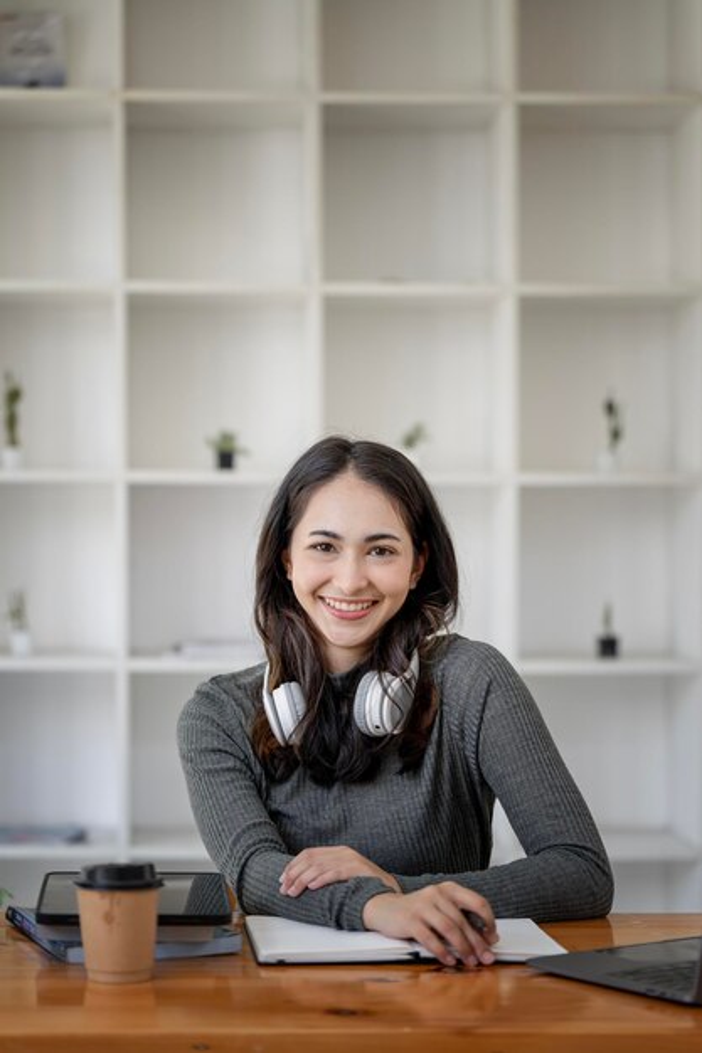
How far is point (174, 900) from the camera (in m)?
1.575
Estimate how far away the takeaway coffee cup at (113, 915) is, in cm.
139.1
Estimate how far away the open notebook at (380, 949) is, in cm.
154.6
